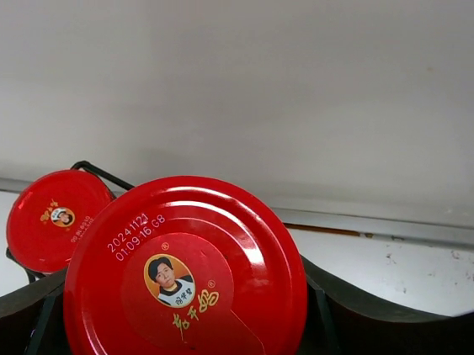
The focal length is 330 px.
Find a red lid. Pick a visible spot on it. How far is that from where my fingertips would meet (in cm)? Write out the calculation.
Where the fingertips would meet: pixel (194, 247), depth: about 14.9 cm
Red lid: pixel (186, 299), depth: about 8.6 cm
Forward = object depth - fingertip depth = 8.6 - 14.9 = -6.3 cm
Right of the fingertips: about 0.0 cm
Down from the fingertips: about 0.5 cm
Distance = sqrt(forward^2 + right^2 + down^2) = sqrt((-6.3)^2 + 0.0^2 + 0.5^2) = 6.3 cm
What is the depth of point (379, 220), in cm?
46.9
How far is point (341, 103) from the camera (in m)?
0.281
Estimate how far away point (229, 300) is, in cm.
8.6
